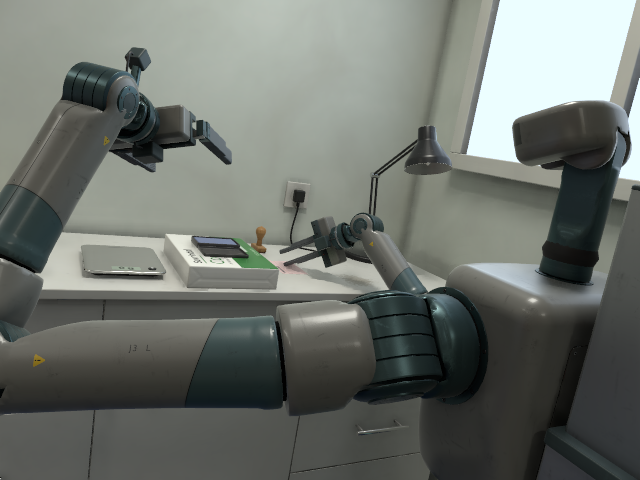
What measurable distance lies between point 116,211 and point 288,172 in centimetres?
53.7

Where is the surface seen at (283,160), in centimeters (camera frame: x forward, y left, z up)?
(167.0, 11.7, 25.5)

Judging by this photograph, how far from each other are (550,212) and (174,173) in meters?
1.06

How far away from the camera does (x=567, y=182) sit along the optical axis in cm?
64.0

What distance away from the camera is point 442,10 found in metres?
1.79

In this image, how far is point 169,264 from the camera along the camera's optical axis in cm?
129.3

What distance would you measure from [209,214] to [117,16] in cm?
59.3

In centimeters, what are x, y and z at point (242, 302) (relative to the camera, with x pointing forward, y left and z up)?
(119.7, 17.8, -14.4)

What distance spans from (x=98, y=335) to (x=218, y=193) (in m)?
1.11

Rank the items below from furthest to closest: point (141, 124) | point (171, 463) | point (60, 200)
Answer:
point (171, 463), point (141, 124), point (60, 200)

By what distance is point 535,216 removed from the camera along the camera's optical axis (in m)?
1.44

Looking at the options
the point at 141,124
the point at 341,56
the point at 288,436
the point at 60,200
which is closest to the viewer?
the point at 60,200

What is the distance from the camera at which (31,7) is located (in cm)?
128.3

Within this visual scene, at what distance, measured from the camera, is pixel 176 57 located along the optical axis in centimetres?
145.6

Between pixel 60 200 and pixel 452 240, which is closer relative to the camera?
pixel 60 200

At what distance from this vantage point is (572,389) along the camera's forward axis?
0.56m

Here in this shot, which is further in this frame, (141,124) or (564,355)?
(141,124)

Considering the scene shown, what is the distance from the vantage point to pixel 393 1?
170.2 cm

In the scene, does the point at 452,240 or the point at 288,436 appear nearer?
the point at 288,436

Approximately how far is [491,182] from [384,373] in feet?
3.93

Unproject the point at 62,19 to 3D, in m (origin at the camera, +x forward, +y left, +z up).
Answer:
(1.317, 0.650, 0.557)

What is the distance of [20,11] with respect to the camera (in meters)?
1.27

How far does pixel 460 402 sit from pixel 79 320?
787 millimetres
